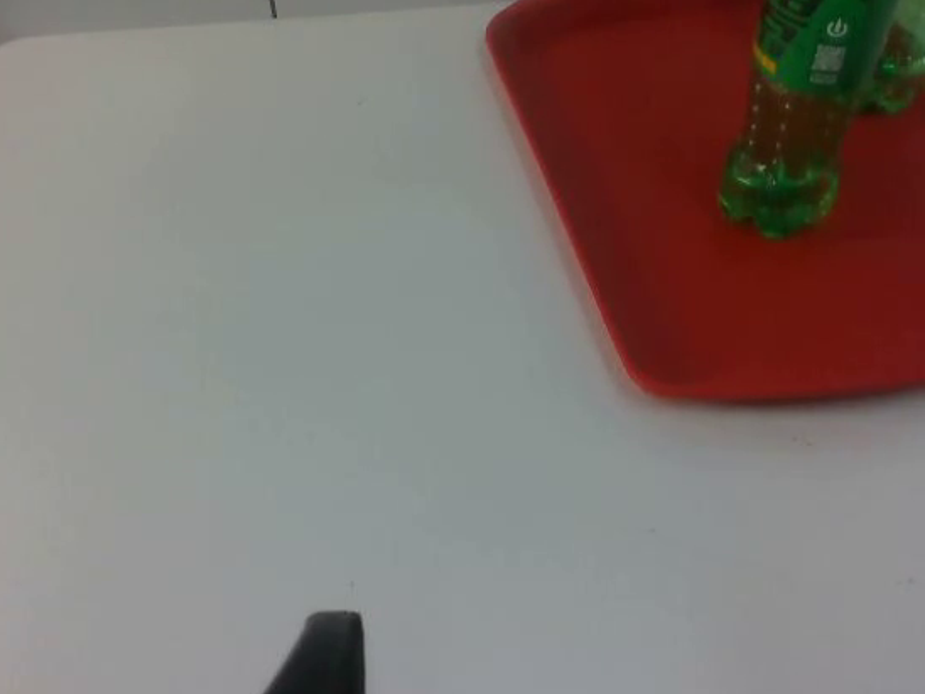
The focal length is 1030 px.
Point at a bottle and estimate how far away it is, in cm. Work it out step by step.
Position in the image: (826, 22)
Opposite edges: (752, 83), (855, 109)
Apparent span = √((855 − 752)² + (109 − 83)²) = 106 px
True span ≈ 4.9 cm
Depth = focal length × true span ÷ apparent span = 1030 × 4.9 ÷ 106 = 47.6 cm
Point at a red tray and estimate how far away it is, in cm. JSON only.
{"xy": [623, 70], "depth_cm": 67.0}
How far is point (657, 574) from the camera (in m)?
0.437
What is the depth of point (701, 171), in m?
0.600
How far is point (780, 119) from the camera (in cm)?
50.7
